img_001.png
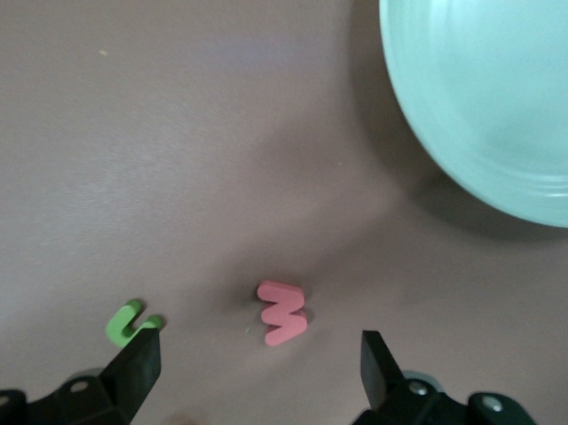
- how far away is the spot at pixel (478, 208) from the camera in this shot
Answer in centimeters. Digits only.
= 17.9
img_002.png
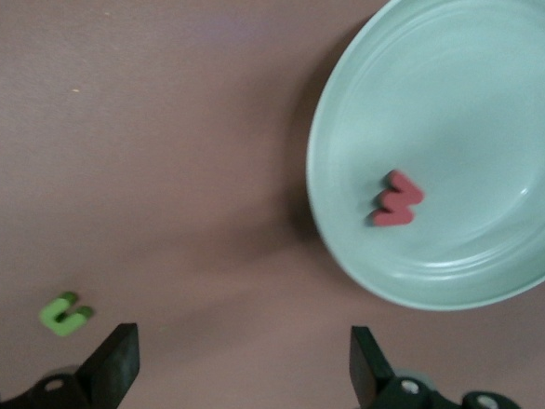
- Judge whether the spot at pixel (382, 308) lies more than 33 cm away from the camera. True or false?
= False
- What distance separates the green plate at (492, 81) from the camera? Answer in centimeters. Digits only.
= 20.8
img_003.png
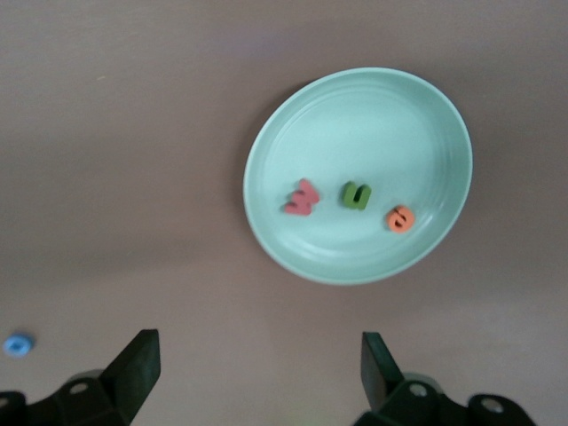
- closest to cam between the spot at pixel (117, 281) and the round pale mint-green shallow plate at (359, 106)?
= round pale mint-green shallow plate at (359, 106)
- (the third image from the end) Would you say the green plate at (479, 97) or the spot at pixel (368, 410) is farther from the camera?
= green plate at (479, 97)
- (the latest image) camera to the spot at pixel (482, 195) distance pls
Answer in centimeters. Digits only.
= 33.5
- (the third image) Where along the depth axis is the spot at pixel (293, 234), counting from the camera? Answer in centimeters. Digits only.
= 33.3
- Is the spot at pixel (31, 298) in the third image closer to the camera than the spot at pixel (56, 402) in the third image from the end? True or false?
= False
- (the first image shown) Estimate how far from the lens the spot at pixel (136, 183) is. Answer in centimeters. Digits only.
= 18.0
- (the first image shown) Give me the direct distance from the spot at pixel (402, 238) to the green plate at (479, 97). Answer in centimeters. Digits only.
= 7.8
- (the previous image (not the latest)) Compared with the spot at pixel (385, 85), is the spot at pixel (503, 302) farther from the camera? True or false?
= True
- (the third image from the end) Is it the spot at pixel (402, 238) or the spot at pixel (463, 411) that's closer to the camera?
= spot at pixel (463, 411)
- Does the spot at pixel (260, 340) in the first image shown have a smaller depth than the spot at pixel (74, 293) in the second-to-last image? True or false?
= True
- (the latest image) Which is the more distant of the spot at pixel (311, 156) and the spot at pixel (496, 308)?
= spot at pixel (496, 308)
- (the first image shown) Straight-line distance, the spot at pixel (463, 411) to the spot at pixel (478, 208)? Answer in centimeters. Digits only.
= 11.1
